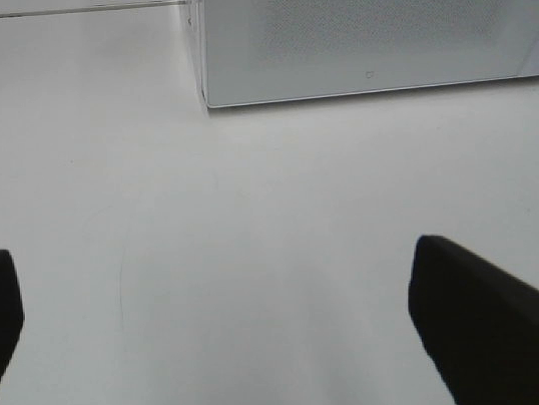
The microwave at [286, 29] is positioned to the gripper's right.
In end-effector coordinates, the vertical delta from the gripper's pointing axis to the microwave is 37 millimetres up.
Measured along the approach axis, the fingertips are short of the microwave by 385 millimetres.
